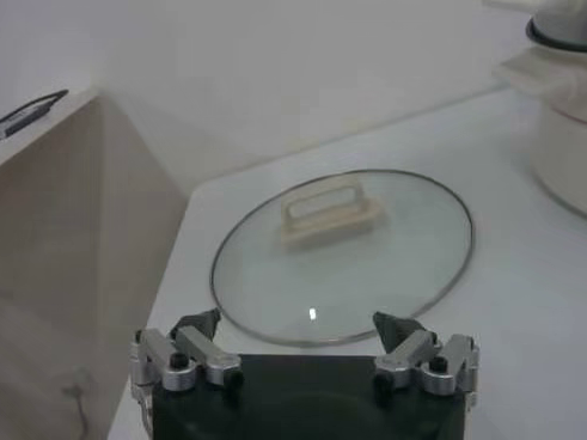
From the point at [48, 71], how far is the cover @ [343, 251]? A rough figure will do. Answer in a sentence. The distance is about 50 cm.
Which one is closer to the lens, the point at [46, 205] or the cover @ [343, 251], in this image? Answer in a sentence. The cover @ [343, 251] is the nearer one.
What's the range from the camera to the point at [338, 85]? A rough figure will do. Tell me briefly. 60 cm or so.
The point at [48, 71] is how far from the camera? A rough figure will do. Tell me briefly. Depth: 56 cm.
When you look at this photo, can you tell me which of the two, the point at [509, 169] or the point at [115, 286], is positioned farther away from the camera that took it? Answer in a sentence. I think the point at [115, 286].
